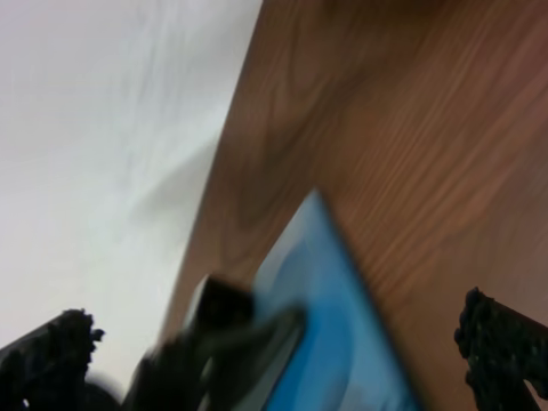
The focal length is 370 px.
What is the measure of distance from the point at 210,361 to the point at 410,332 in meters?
0.290

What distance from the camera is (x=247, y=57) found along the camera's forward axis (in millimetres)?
504

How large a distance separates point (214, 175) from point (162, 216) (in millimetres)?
103

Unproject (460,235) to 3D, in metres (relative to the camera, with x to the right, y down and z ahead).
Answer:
(0.178, 0.029, 0.358)

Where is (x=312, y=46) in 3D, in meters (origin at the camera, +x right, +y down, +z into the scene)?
(0.045, -0.188, 0.436)

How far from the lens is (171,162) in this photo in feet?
1.725

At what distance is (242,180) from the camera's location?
0.543 m

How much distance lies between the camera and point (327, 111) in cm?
43.5

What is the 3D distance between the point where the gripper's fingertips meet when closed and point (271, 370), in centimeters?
7.0

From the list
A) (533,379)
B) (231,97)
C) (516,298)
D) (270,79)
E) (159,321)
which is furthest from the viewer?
(159,321)

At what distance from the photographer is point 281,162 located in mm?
490

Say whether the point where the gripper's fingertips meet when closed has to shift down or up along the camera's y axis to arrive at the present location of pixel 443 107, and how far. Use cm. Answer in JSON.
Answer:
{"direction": "up", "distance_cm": 12.7}

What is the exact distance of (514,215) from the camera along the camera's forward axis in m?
0.327

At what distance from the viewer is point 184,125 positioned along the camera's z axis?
50.4 centimetres

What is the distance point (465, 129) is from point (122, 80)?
0.358 meters

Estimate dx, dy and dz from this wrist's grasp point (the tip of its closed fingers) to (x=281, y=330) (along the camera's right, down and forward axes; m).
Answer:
(0.006, 0.020, 0.068)

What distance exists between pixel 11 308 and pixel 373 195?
479 mm

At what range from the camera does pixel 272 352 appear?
0.522 feet

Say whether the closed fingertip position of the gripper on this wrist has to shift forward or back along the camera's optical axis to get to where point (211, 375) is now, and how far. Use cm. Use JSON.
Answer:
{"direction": "forward", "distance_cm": 8.6}

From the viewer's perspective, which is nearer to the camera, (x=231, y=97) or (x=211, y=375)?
(x=211, y=375)

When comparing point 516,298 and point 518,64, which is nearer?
point 518,64

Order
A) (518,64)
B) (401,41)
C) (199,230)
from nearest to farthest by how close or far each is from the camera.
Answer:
(518,64) < (401,41) < (199,230)

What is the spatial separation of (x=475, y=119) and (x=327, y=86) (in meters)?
0.164

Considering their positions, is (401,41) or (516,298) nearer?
(516,298)

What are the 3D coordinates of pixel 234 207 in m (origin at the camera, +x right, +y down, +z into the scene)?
(-0.060, 0.003, 0.562)

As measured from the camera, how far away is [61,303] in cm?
52.8

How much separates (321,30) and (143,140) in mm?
257
